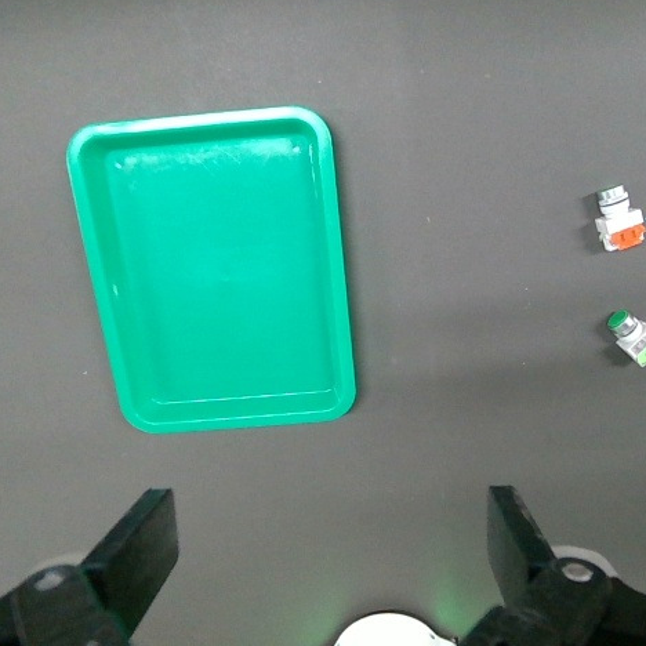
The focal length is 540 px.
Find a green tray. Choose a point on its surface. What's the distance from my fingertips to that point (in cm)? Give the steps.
Where the fingertips would meet: pixel (333, 522), depth ≈ 16.4 cm
Green tray: pixel (207, 211), depth ≈ 56.6 cm
Ahead = object depth − fingertip depth = 56.6 − 16.4 = 40.2 cm
Right of the fingertips ≈ -15.9 cm
Down from the fingertips ≈ -17.7 cm
Straight-line distance = √(ahead² + right² + down²) = √(40.2² + (-15.9)² + (-17.7)²) = 46.7 cm
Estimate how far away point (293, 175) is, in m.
0.556
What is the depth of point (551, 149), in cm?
54.8
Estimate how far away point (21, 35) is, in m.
0.521
